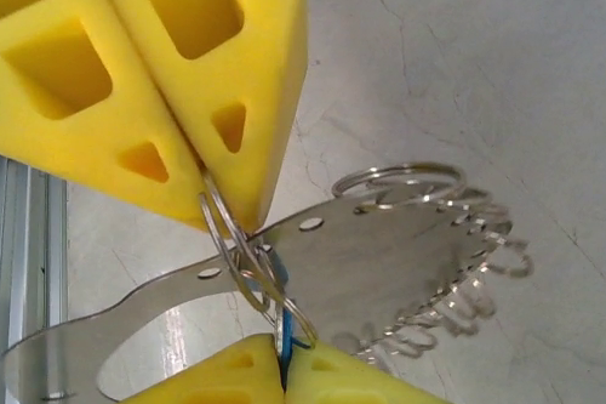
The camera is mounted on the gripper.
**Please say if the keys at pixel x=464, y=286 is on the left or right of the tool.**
right

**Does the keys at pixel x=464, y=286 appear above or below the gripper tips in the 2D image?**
above

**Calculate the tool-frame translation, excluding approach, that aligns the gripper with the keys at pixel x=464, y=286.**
8.4 cm to the right and 6.5 cm down

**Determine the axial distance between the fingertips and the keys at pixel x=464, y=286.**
around 10.7 cm

